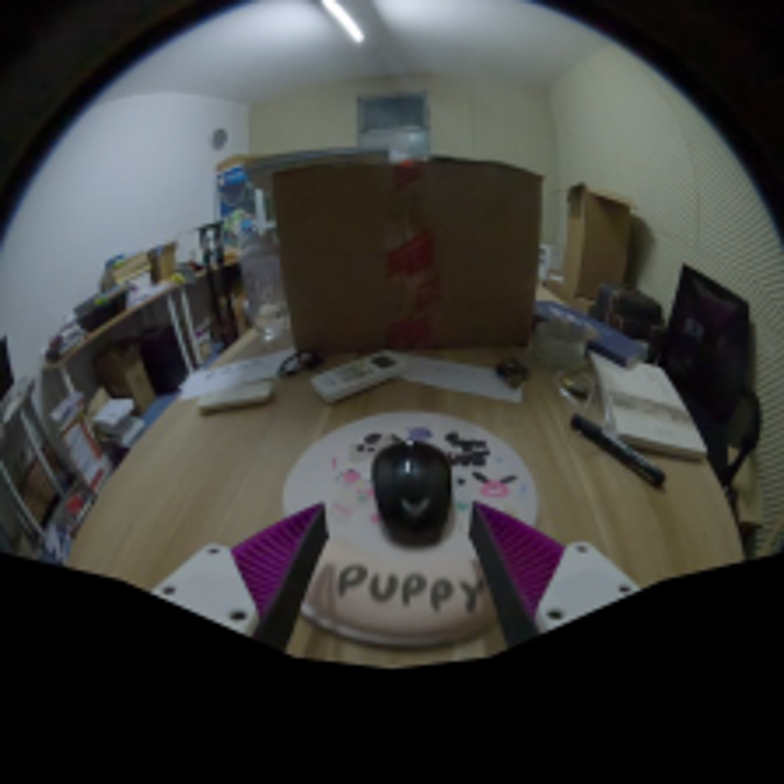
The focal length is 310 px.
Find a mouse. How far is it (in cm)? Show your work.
Position in the image: (411, 481)
Edge pixels: (376, 493), (449, 493)
Size in the image = 449 − 376 = 73 px
Real size ≈ 5.7 cm
Depth = focal length × real size ÷ size in the image = 310 × 5.7 ÷ 73 = 24.2 cm
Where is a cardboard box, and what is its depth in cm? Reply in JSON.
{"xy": [439, 250], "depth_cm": 42.1}
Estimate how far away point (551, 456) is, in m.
0.289
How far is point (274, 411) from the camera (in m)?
0.383
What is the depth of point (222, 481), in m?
0.277
